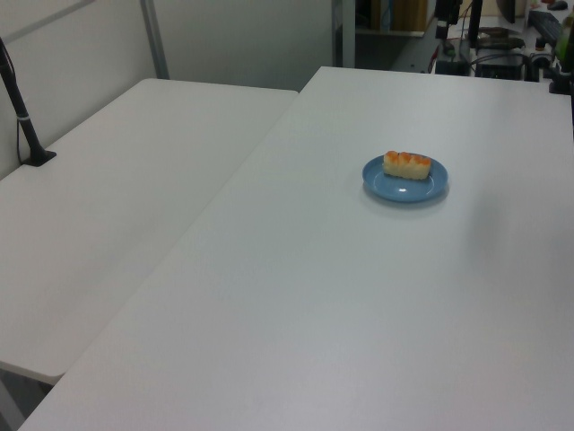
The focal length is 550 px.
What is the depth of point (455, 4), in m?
1.01
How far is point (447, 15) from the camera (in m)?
0.99
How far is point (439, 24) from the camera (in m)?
1.02
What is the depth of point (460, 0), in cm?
107.3
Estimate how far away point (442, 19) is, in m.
1.01
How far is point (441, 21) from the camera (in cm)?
102.0
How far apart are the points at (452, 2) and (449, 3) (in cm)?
3.3
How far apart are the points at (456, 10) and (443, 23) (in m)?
0.10
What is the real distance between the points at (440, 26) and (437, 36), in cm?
2.0
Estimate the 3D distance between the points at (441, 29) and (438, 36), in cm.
1.6
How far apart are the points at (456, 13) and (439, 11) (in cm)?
10.0
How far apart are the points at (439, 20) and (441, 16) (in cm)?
2.0
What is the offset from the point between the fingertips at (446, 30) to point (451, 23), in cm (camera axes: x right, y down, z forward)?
2.0, -2.5, 3.0
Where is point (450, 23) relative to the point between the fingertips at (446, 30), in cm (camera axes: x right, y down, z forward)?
1.8, -2.5, 3.1
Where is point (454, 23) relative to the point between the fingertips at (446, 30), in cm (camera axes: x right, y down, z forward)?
2.5, -2.4, 2.8
